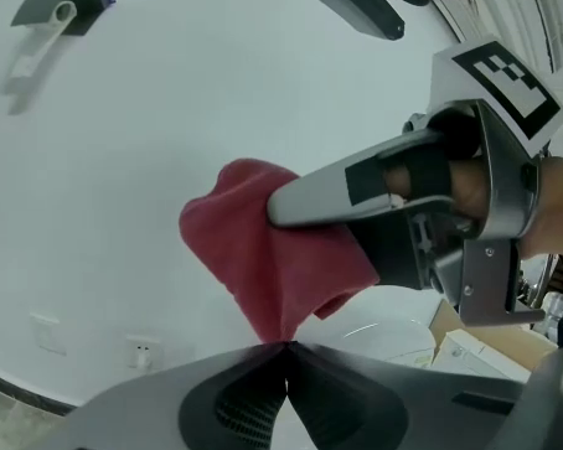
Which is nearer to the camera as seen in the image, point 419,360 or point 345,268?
point 345,268

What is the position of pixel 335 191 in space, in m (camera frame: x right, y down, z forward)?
(0.029, -0.019, 0.101)

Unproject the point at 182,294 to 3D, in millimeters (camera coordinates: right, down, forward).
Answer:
(-205, 139, 344)

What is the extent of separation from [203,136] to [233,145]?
0.195ft

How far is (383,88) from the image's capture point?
1.680ft

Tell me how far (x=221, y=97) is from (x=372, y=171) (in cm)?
37.3

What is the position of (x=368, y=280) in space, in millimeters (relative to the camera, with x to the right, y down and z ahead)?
(53, 33, 104)

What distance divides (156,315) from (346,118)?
2.152 feet

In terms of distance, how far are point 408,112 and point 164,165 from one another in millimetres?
791

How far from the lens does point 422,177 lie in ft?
0.282

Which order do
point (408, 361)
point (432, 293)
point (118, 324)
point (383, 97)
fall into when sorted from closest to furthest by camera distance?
point (408, 361) < point (118, 324) < point (383, 97) < point (432, 293)

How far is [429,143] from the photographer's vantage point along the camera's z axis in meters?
0.081

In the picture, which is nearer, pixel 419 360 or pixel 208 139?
pixel 419 360

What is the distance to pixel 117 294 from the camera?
28.7 centimetres

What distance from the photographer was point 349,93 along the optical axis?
458 millimetres

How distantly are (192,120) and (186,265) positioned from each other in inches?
11.07

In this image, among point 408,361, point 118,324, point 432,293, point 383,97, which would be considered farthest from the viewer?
point 432,293

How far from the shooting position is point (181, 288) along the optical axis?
342mm

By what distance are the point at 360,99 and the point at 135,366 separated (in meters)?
0.904

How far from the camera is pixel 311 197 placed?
10.8cm

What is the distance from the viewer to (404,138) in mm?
85

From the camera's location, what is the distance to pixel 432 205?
8.6 cm
